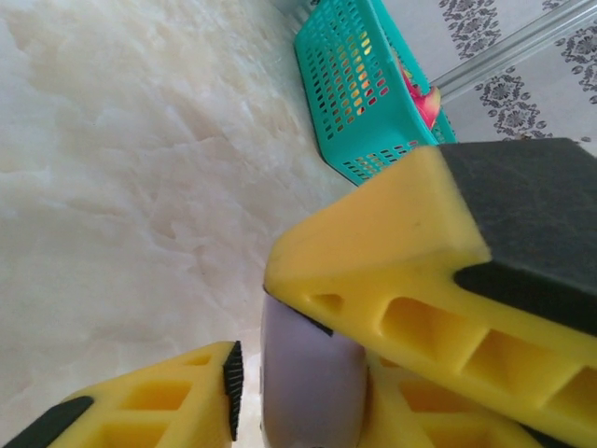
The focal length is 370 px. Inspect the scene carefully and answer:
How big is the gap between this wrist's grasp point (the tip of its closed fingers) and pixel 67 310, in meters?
0.088

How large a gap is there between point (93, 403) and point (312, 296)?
4.5 cm

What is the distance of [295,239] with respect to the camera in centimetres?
7.2

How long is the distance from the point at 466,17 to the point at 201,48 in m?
0.490

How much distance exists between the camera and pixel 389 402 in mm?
67

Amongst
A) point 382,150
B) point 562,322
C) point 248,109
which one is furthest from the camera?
point 382,150

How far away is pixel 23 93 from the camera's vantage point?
0.482 ft

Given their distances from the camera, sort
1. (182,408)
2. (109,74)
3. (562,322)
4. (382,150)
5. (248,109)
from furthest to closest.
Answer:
(382,150) → (248,109) → (109,74) → (182,408) → (562,322)

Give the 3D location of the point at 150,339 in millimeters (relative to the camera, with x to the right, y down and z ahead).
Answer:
(-58, 46, 150)

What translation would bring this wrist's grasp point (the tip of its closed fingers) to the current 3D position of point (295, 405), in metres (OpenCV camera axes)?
(0.000, 0.000, -0.023)

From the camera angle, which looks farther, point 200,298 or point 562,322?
point 200,298

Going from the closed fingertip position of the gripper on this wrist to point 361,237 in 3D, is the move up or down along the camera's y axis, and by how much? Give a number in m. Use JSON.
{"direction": "up", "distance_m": 0.033}

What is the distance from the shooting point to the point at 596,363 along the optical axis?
0.142 ft

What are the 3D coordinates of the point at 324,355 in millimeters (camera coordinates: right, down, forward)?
(6, 23, 66)

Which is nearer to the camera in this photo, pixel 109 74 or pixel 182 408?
pixel 182 408

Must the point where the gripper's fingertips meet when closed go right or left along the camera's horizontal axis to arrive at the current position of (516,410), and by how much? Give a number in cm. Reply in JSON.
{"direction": "right", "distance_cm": 3.1}

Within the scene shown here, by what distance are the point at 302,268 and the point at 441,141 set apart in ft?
2.030

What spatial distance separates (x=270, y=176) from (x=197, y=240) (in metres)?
0.105

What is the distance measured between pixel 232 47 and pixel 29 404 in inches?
11.62

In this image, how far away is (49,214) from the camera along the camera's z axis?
0.137m

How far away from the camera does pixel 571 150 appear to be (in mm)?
62

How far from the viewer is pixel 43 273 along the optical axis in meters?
0.127

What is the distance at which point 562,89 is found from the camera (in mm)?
609

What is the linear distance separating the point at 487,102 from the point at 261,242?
0.626 metres

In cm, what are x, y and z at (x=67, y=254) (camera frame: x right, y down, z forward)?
(-8.4, 1.0, 13.6)

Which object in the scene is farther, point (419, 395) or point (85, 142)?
point (85, 142)

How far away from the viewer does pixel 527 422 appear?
2.03 inches
